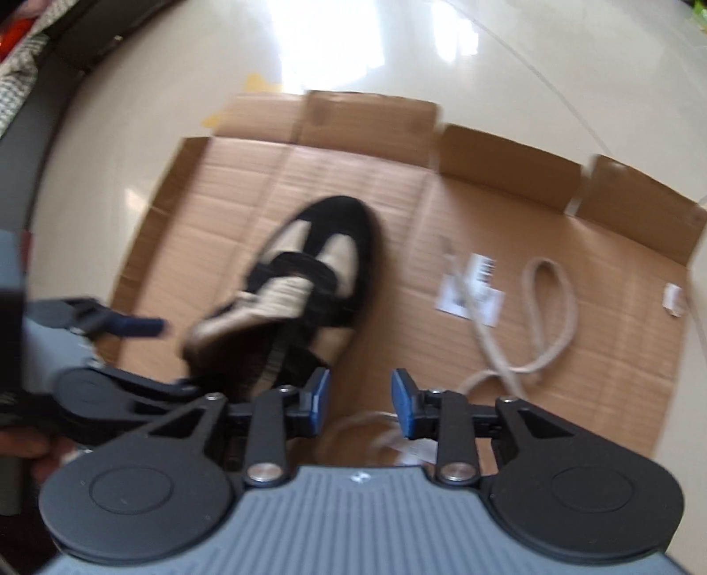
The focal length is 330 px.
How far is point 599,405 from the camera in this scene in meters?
0.202

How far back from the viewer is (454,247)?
258 millimetres

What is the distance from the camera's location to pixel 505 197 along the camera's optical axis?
25.7 centimetres

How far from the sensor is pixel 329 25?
381mm

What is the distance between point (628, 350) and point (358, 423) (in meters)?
0.232

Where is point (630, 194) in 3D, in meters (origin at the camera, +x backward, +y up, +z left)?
(-0.197, 0.085, -0.221)

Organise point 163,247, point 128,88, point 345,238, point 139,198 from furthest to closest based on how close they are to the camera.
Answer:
point 128,88
point 139,198
point 163,247
point 345,238

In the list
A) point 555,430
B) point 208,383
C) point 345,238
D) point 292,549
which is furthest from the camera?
point 345,238

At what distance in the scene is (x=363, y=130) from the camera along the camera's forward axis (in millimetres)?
287

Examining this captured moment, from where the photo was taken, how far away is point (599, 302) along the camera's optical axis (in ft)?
0.722

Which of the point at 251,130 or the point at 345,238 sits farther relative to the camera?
the point at 251,130

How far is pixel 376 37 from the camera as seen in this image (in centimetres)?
35.0

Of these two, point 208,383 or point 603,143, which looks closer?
point 208,383

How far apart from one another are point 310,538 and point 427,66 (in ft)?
1.399

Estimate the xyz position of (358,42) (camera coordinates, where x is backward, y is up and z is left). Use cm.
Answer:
(-35.4, 34.8, 0.8)

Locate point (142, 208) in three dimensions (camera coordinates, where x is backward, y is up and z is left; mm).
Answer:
(-364, 120, 304)

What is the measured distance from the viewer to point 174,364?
0.290 metres

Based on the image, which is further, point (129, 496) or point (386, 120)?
point (386, 120)

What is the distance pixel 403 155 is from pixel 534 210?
128mm

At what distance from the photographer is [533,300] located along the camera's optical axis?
0.234 m

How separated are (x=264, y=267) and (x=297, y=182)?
0.400 ft

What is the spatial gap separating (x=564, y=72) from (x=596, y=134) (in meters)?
0.106

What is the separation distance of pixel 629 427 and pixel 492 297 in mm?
170
